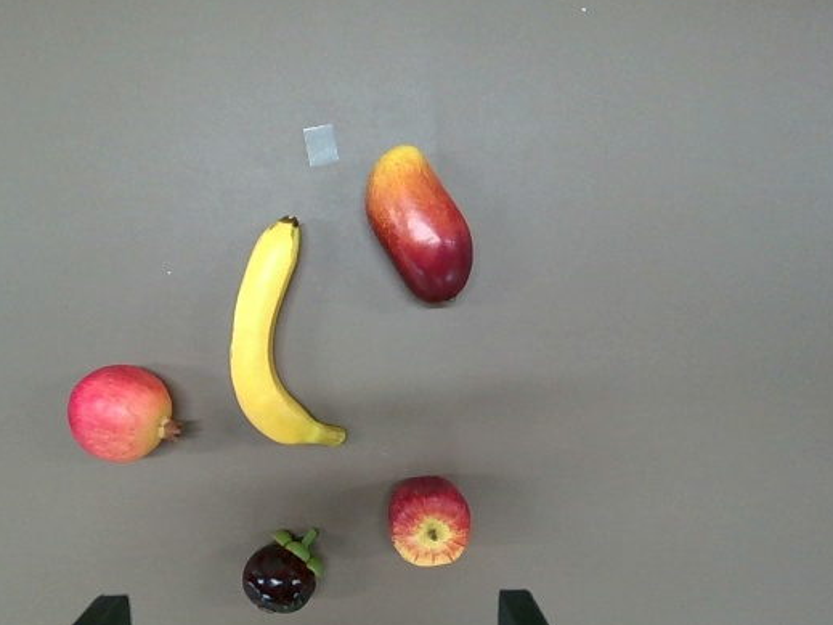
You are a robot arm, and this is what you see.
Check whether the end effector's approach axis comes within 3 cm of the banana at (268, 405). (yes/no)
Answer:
no
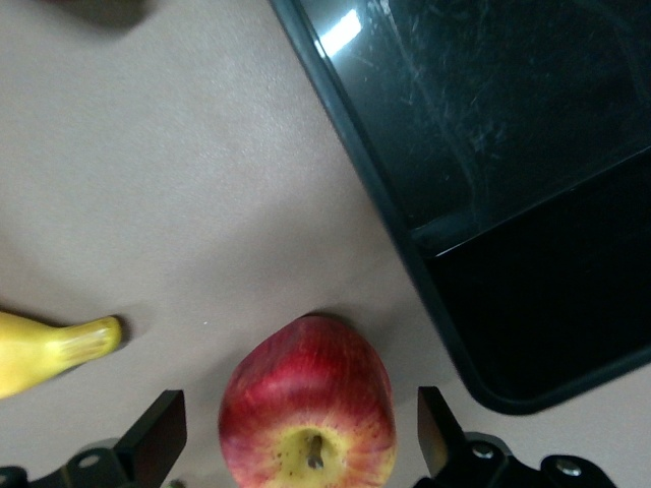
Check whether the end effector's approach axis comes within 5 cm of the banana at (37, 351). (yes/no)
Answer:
no
